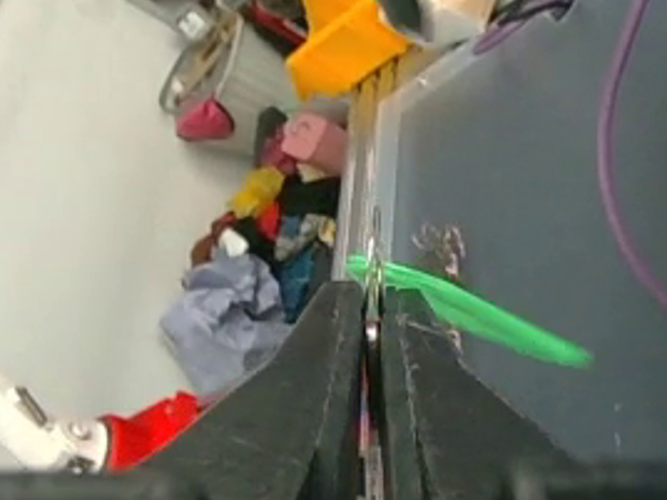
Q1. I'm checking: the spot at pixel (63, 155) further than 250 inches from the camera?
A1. no

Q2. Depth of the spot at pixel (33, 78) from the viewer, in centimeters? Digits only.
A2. 271

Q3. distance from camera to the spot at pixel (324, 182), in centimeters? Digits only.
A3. 271

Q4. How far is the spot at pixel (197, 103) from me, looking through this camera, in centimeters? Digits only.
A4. 284

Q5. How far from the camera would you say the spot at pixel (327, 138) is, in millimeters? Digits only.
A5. 2659

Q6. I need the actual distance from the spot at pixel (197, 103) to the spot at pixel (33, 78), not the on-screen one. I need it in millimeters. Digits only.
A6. 453

